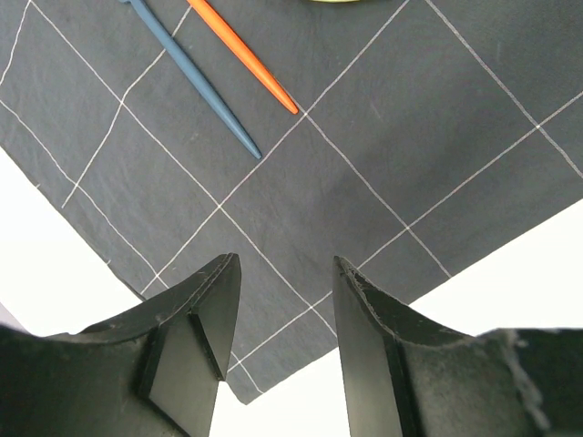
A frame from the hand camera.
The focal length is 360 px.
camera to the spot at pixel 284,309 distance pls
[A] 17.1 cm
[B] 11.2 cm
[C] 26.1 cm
[C] 26.1 cm
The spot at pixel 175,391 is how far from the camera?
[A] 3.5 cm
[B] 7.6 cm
[B] 7.6 cm
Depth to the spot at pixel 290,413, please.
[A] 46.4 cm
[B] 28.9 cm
[B] 28.9 cm
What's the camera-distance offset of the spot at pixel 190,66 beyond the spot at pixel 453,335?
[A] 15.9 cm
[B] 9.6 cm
[A] 15.9 cm
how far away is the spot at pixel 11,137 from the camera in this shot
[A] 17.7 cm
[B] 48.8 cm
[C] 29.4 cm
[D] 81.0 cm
[C] 29.4 cm
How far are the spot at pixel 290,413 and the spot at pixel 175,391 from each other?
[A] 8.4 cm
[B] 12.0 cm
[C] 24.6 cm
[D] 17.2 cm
[C] 24.6 cm
